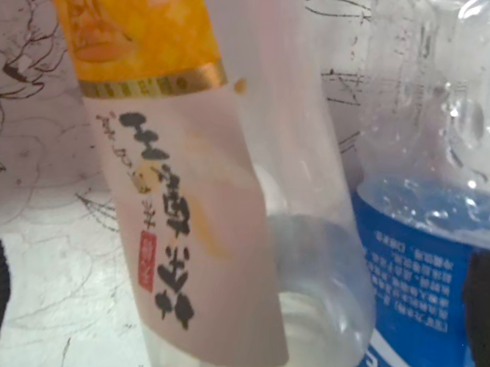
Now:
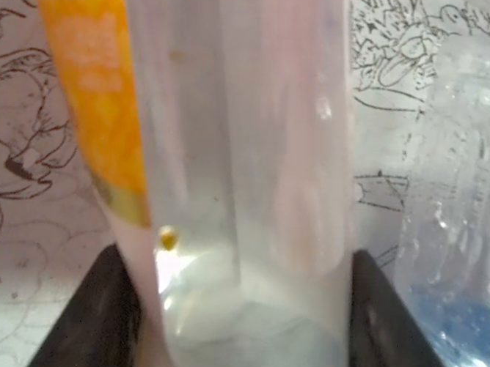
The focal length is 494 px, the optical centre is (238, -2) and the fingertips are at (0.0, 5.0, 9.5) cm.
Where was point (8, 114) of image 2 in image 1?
[2, 26]
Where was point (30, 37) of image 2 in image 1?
out of view
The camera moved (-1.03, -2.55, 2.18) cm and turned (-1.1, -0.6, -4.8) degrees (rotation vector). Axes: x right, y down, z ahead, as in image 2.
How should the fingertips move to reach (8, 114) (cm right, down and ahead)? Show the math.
Match in image 1: (2, 26)
Lens distortion: small
Corrected for the turn = (2, 26) rotated by (1.1, 0.6, 4.8) degrees = (7, -3)
Shift in y = -3 - 114 = -117 px
Pixels from centre = -3 - (-2) = -1 px
Depth = (focal length * move down - pixels from centre * move ahead) / shift = (494 * (-2.55) - (-1) * 2.18) / (-117) = (-1259.7 - (-2.18)) / (-117) = -1257.52 / (-117) = 10.7 cm
Right of the camera = (x - centre x) * depth / focal length = (8 - 238) * 10.7 / 494 = -5.0 cm
Down from the camera = (y - centre y) * depth / focal length = (114 - (-2)) * 10.7 / 494 = 2.5 cm
Offset = (right, down, depth) - fingertips = (-5.0, 2.5, 10.7) - (0.0, 5.0, 9.5) = (-5.0, -2.5, 1.2) cm
Between the fingers? no
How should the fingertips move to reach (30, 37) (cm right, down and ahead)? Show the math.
Match in image 1: out of view, so can't triangulate
Depth: about 11.4 cm
Right of the camera = (x - centre x) * depth / focal length = (30 - 238) * 11.4 / 494 = -4.8 cm
Down from the camera = (y - centre y) * depth / focal length = (37 - (-2)) * 11.4 / 494 = 0.9 cm
Offset = (right, down, depth) - fingertips = (-4.8, 0.9, 11.4) - (0.0, 5.0, 9.5) = (-4.8, -4.1, 1.9) cm
Between the fingers? no
